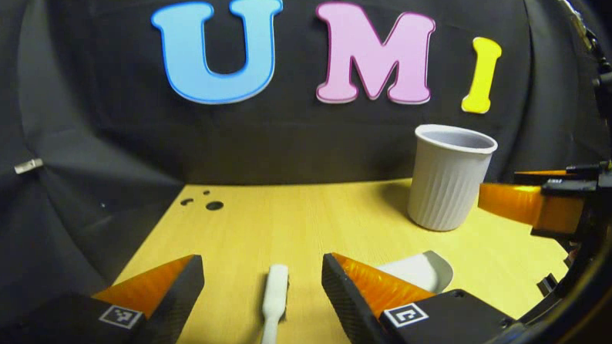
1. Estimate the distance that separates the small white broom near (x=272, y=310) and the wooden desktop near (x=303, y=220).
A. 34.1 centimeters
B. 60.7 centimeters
A
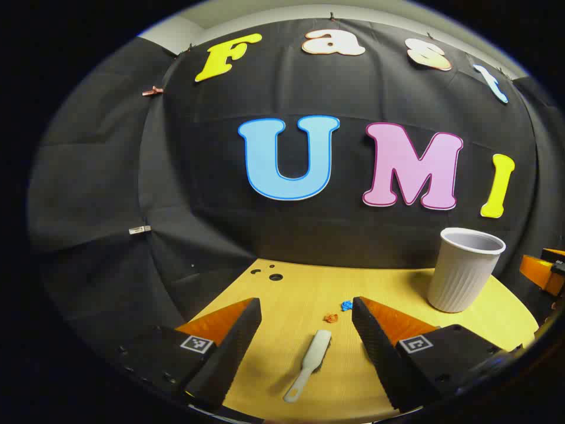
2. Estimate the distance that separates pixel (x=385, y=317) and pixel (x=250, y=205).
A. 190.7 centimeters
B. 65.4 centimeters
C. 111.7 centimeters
B
